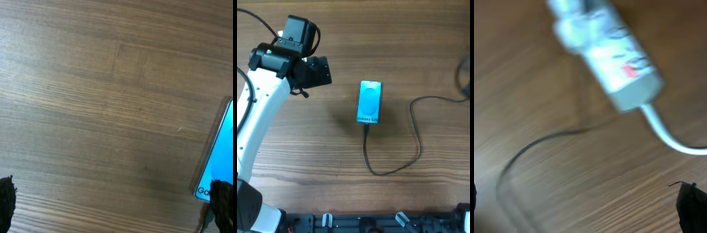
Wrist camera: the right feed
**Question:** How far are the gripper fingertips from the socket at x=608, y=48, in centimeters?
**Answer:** Around 24.1 cm to the socket at x=608, y=48.

